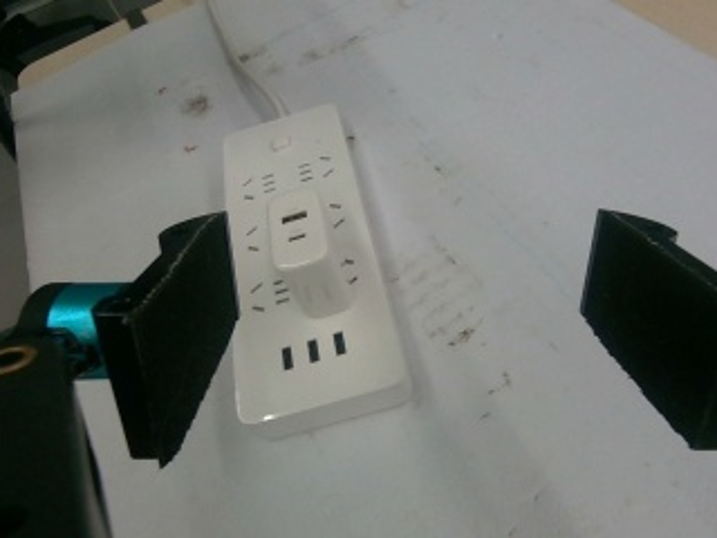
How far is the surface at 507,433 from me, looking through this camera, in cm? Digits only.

23.2

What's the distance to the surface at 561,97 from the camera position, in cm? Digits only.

34.2

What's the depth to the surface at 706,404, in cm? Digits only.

7.7

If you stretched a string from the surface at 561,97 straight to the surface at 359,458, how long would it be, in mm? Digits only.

279

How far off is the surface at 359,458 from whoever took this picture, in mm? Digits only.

242

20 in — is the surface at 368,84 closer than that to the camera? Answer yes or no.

yes

